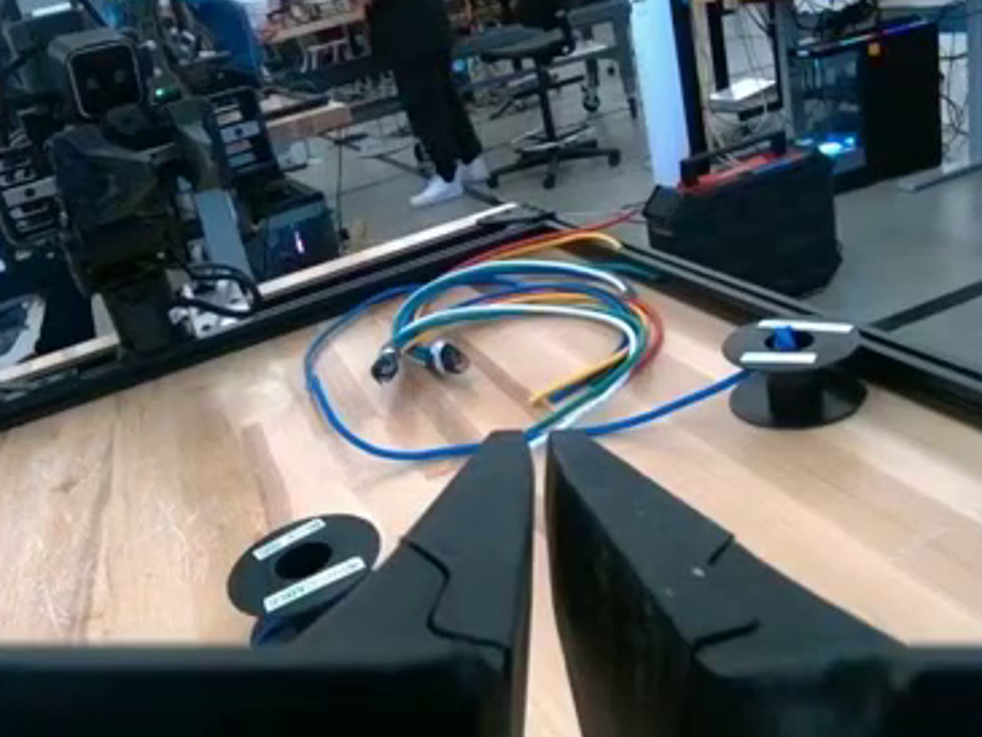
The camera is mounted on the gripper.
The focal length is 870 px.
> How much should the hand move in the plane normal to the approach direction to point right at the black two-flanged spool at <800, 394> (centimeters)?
Go 16.5 cm to the right and 13.0 cm down.
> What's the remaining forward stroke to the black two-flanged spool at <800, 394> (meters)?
Looks like 0.305 m.
